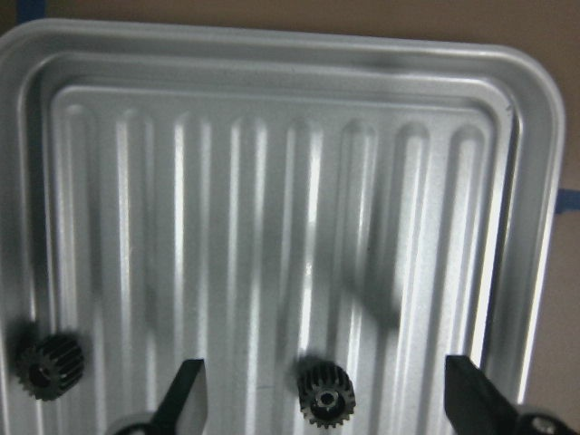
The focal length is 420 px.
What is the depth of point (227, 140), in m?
0.153
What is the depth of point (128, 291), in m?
0.161
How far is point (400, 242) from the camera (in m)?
0.161
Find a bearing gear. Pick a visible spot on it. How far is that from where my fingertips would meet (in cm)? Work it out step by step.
Where the fingertips would meet: at (322, 369), depth ≈ 16.0 cm
Bearing gear: at (324, 387), depth ≈ 15.8 cm
Forward = object depth - fingertip depth = 15.8 - 16.0 = -0.2 cm
Right of the fingertips ≈ 0.1 cm
Down from the fingertips ≈ 0.6 cm
Straight-line distance = √(forward² + right² + down²) = √((-0.2)² + 0.1² + 0.6²) = 0.6 cm
